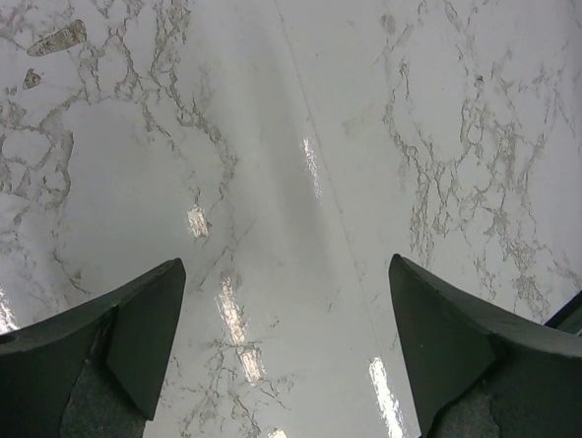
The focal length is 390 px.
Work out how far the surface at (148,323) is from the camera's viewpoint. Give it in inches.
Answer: 4.4 inches
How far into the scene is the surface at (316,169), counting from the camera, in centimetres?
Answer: 23.0 centimetres
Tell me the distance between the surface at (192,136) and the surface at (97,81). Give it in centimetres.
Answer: 4.8 centimetres
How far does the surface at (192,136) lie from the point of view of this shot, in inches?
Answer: 7.6 inches
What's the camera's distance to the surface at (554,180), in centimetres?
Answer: 35.7 centimetres
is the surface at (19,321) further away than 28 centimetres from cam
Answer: no
